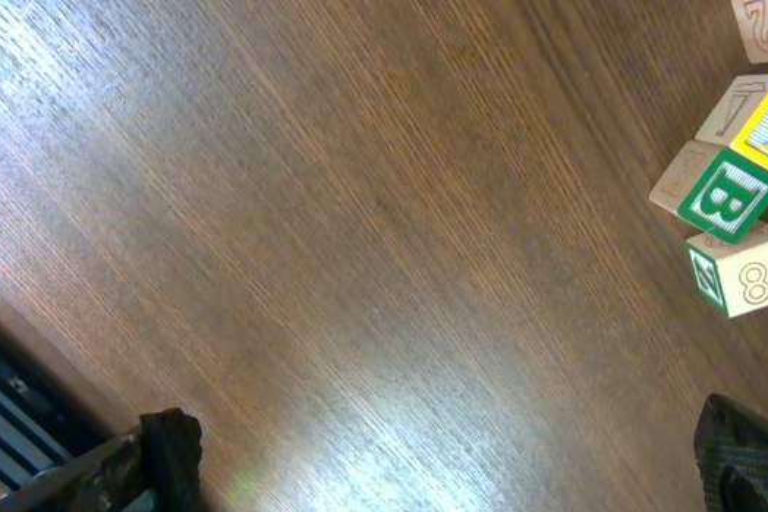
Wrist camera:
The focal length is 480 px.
If the pale wooden block at x=746, y=272 is the target, which direction of camera turn would worsen the aim, right or left?
[A] right [B] left
[B] left
With a gradient filter shading the lower part of the frame, which of the green block at x=736, y=188 or the pale wooden block at x=746, y=272 receives heavier shading?
[A] the green block [B] the pale wooden block
[B] the pale wooden block
